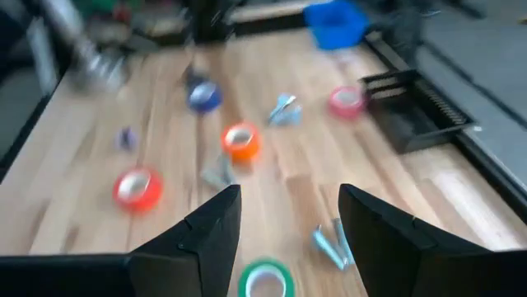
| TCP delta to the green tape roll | left: 1.2 cm, down: 17.3 cm and forward: 13.4 cm |
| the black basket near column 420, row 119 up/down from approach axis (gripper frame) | down: 5.9 cm |
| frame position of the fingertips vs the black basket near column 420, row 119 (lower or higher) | lower |
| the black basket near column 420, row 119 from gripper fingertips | 44.3 cm |
